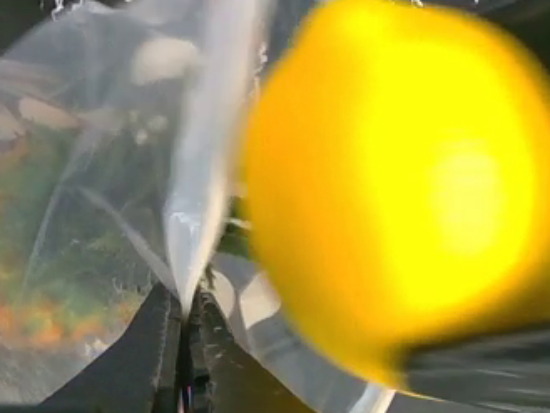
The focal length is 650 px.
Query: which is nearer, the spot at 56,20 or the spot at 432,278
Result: The spot at 432,278
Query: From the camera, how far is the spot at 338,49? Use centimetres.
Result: 11.6 centimetres
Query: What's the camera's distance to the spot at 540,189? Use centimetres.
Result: 11.1 centimetres
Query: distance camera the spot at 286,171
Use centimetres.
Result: 12.1 centimetres
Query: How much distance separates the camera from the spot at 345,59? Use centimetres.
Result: 11.4 centimetres
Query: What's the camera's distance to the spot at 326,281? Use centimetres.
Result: 11.8 centimetres
